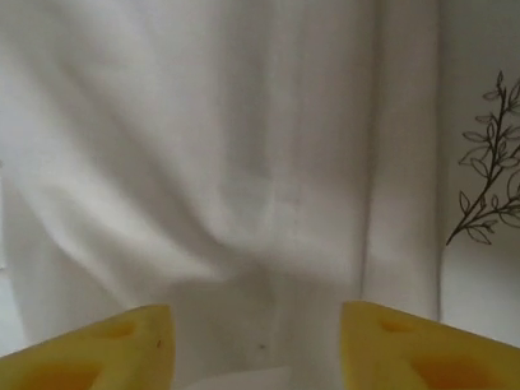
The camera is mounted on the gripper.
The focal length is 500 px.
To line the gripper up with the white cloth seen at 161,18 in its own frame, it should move 1.0 inches left and 1.7 inches up.
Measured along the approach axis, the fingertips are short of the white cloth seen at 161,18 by 2.5 inches.
